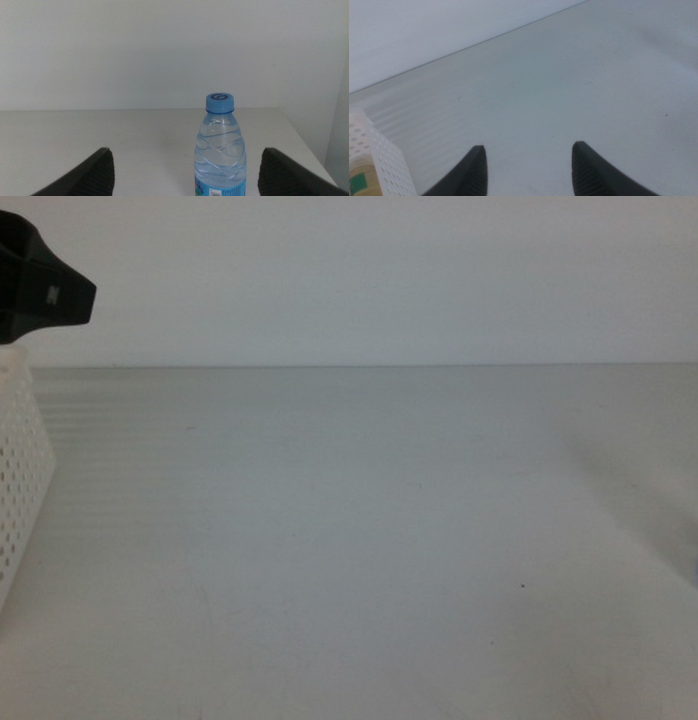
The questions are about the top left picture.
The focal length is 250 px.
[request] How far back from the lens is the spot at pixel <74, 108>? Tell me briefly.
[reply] Somewhere near 69.4 cm.
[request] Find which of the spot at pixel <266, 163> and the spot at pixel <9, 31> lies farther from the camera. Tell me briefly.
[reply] I'd go with the spot at pixel <9, 31>.
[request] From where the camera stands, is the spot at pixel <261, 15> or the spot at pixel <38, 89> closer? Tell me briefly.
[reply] The spot at pixel <261, 15> sits closer.
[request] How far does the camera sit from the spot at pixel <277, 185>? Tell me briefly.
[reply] Approximately 10.0 cm.
